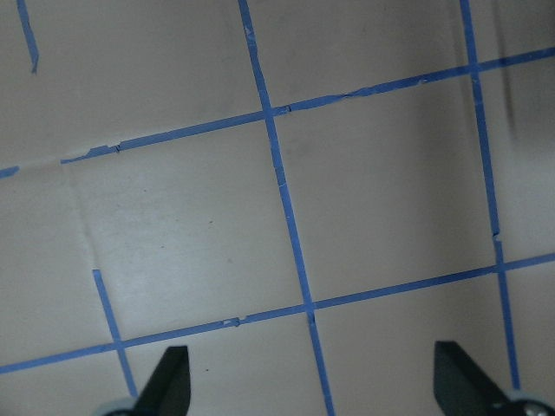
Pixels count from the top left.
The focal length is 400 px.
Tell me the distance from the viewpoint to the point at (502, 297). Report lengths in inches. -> 19.5 in.
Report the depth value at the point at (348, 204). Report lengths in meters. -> 0.477 m.
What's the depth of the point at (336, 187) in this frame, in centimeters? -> 47.3 cm.
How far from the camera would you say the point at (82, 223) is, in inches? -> 19.0 in.
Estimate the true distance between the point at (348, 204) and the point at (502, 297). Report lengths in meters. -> 0.226 m.
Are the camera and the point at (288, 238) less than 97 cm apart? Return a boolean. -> True
